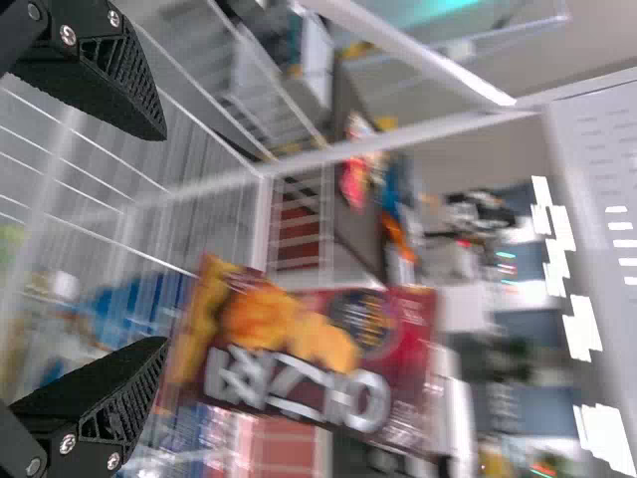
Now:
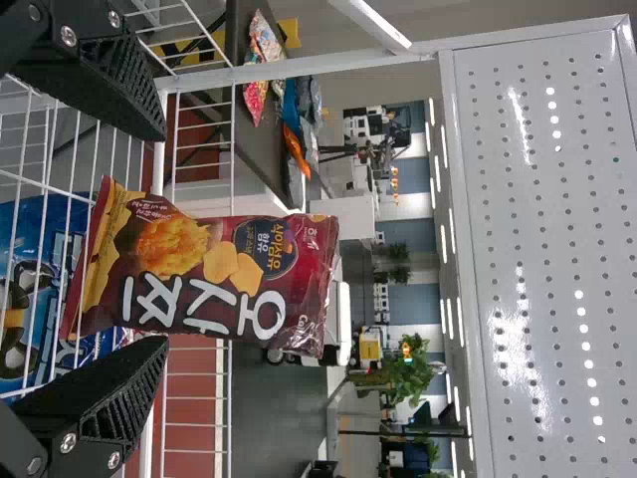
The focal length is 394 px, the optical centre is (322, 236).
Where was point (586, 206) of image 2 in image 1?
out of view
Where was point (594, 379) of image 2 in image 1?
out of view
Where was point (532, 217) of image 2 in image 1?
out of view
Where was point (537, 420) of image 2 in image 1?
out of view
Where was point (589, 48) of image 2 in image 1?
out of view
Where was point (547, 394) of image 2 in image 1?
out of view
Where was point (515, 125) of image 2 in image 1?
out of view
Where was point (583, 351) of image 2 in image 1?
out of view
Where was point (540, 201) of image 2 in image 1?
out of view
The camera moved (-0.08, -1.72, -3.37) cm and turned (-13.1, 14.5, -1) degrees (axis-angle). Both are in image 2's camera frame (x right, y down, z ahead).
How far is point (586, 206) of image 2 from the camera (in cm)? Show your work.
Match in image 1: out of view, so can't triangulate
Depth by eye ≈ 37.5 cm
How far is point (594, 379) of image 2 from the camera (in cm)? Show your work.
Match in image 1: out of view, so can't triangulate
Depth by eye ≈ 34.7 cm
